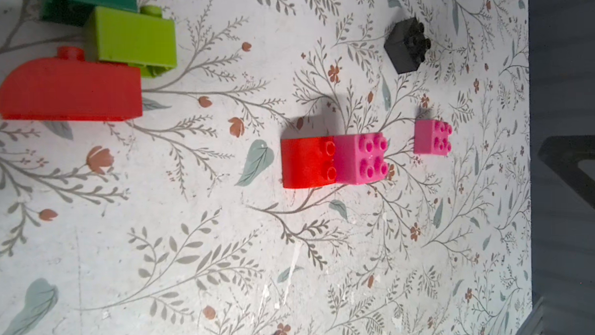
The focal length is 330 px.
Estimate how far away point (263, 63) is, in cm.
21.6
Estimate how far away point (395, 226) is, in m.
0.318
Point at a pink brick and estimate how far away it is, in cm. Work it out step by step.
Pixel: (360, 149)
Edges: (360, 135), (362, 184)
Size in pixels = √((362 - 360)² + (184 - 135)²) = 49 px
True size ≈ 3.1 cm
Depth = focal length · true size / size in pixels = 330 · 3.1 / 49 = 20.9 cm
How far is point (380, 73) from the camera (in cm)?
29.6
